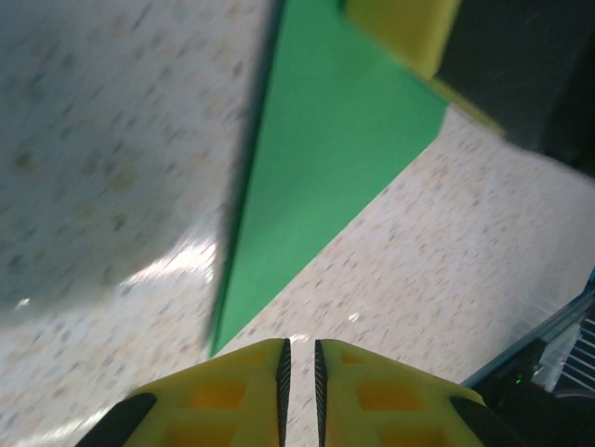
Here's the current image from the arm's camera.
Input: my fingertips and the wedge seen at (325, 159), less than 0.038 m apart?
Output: no
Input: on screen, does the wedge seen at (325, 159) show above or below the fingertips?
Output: above
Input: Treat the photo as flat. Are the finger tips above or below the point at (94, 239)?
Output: below
